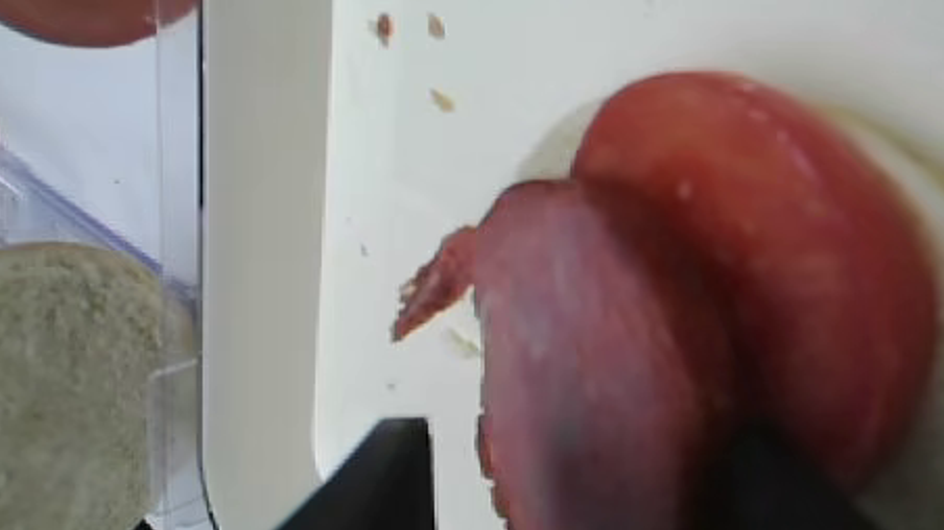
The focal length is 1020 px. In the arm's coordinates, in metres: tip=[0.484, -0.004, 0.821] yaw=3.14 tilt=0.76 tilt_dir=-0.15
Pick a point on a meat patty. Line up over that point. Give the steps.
Meat patty: pixel (590, 399)
Where the gripper would land: (595, 491)
Offset right in the image ≈ -0.001 m
Offset up in the image ≈ 0.012 m
Image right, in the arm's axes = (cos(yaw), sin(yaw)) = (cos(3.14), sin(3.14)) = (-1.000, 0.002)
Image up, in the arm's axes = (-sin(yaw), cos(yaw)) = (-0.002, -1.000)
Move = offset right · image right + offset up · image up = -0.001 · (-1.000, 0.002) + 0.012 · (-0.002, -1.000) = (0.001, -0.012) m
Goal = tip + move = (0.484, -0.004) + (0.001, -0.012) = (0.485, -0.016) m
Length of the move = √(0.001² + (-0.012)²) = 0.012 m
Already lined up (within 0.02 m)? 0.012 < 0.02, so yes
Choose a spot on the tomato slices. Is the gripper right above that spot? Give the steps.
Tomato slices: pixel (817, 274)
Where the gripper would land: (595, 491)
Offset right in the image ≈ 0.016 m
Offset up in the image ≈ 0.026 m
Image right, in the arm's axes = (cos(yaw), sin(yaw)) = (cos(3.14), sin(3.14)) = (-1.000, 0.002)
Image up, in the arm's axes = (-sin(yaw), cos(yaw)) = (-0.002, -1.000)
Move = offset right · image right + offset up · image up = 0.016 · (-1.000, 0.002) + 0.026 · (-0.002, -1.000) = (-0.016, -0.026) m
Goal = tip + move = (0.484, -0.004) + (-0.016, -0.026) = (0.468, -0.030) m
Length of the move = √((-0.016)² + (-0.026)²) = 0.031 m
Lined up (within 0.02 m)? 0.031 ≥ 0.02, so no
